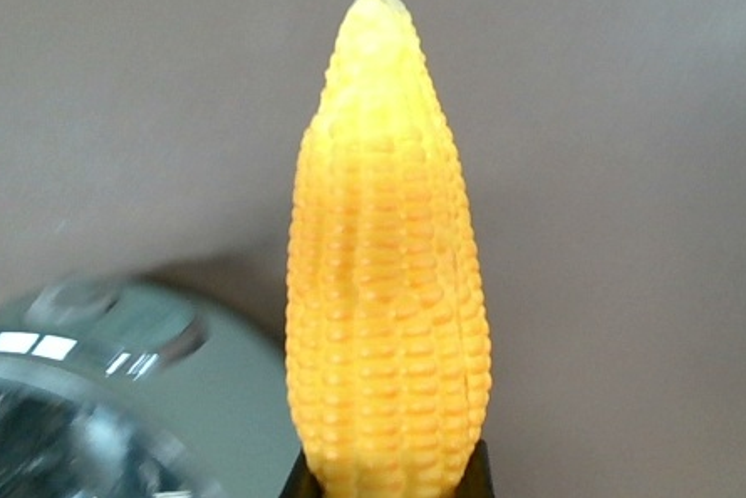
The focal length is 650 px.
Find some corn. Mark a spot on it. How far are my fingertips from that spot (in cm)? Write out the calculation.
Where the fingertips would meet: pixel (395, 471), depth ≈ 16.4 cm
Corn: pixel (388, 334), depth ≈ 13.9 cm
Forward = object depth - fingertip depth = 13.9 - 16.4 = -2.5 cm
Right of the fingertips ≈ 0.0 cm
Down from the fingertips ≈ -3.9 cm
Straight-line distance = √(forward² + right² + down²) = √((-2.5)² + 0.0² + (-3.9)²) = 4.6 cm
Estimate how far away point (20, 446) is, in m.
0.319
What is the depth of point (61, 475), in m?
0.322
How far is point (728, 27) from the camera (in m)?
0.335
